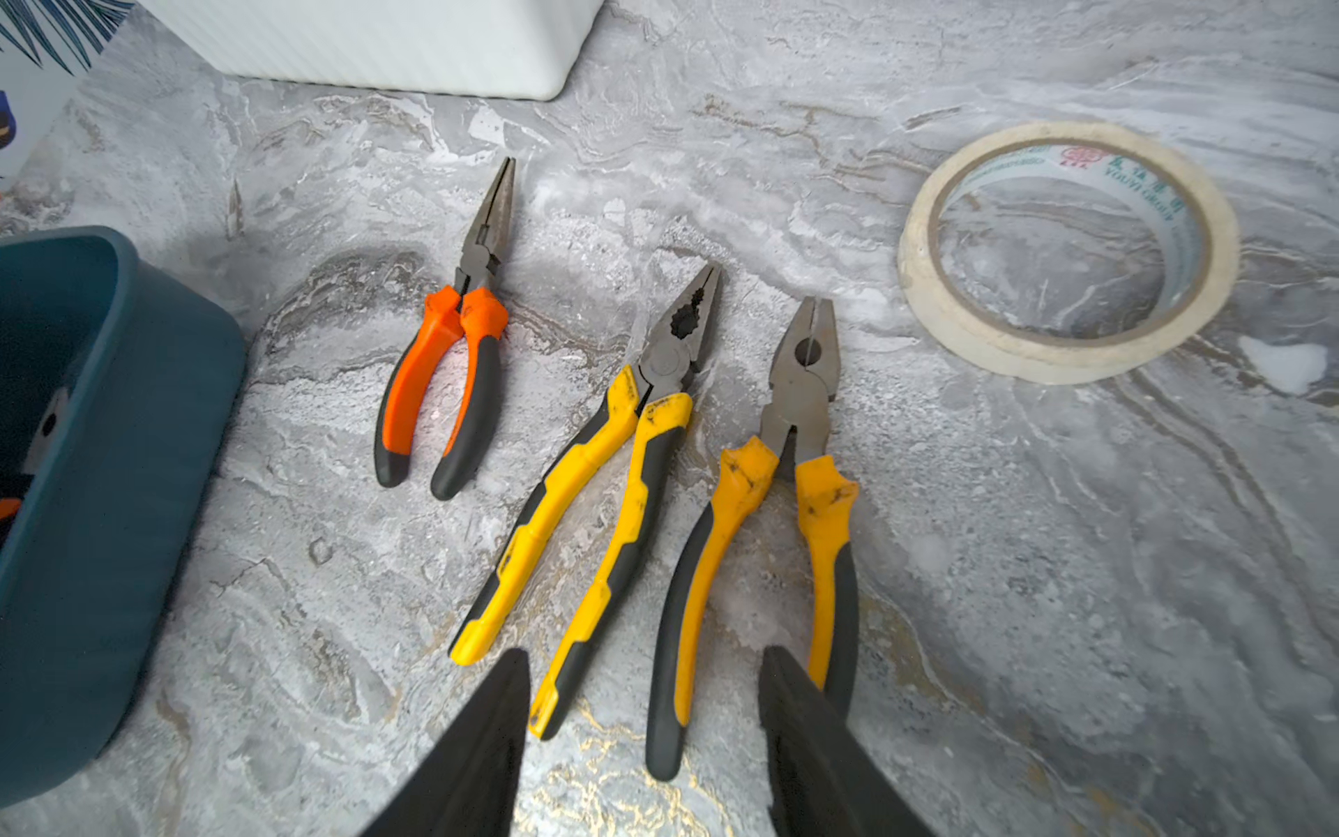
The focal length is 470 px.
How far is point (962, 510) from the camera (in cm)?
16.3
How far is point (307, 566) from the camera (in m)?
0.21
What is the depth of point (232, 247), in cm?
29.8
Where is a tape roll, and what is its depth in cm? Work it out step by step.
Pixel: (1099, 155)
Edge pixels: (1068, 122), (1068, 383)
Span in the image = 383 - 122 = 261 px
Real span ≈ 10.1 cm
Depth = focal length × real span / span in the image = 470 × 10.1 / 261 = 18.2 cm
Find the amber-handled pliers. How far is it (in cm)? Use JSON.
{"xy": [462, 312], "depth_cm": 21.3}
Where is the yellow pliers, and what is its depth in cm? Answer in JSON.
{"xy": [648, 405], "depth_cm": 18.5}
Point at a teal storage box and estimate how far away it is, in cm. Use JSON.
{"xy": [109, 335], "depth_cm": 19.3}
